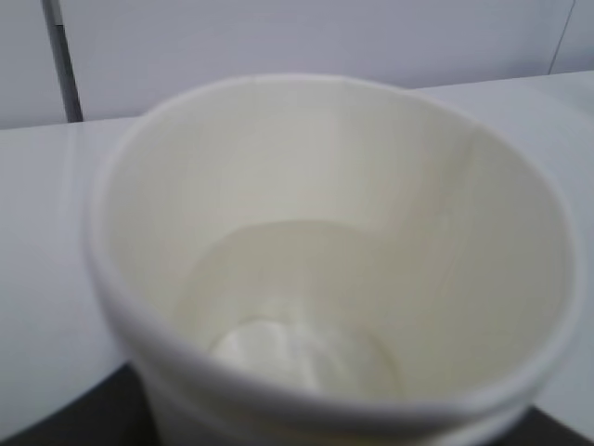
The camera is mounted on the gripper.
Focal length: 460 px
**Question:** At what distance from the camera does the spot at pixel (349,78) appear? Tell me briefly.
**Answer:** Estimated at 33.6 centimetres.

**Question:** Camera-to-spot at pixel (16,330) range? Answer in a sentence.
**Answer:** The camera is 14.1 centimetres from the spot at pixel (16,330).

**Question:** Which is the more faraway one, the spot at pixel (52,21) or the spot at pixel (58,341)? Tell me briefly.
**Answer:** Farther: the spot at pixel (52,21)

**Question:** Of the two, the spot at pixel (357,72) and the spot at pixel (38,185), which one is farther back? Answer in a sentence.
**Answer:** I'd go with the spot at pixel (357,72).

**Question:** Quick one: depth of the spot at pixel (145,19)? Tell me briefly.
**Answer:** Looks like 25.7 centimetres.

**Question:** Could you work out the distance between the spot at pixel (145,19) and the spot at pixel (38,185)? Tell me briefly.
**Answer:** Around 11.1 centimetres, point to point.

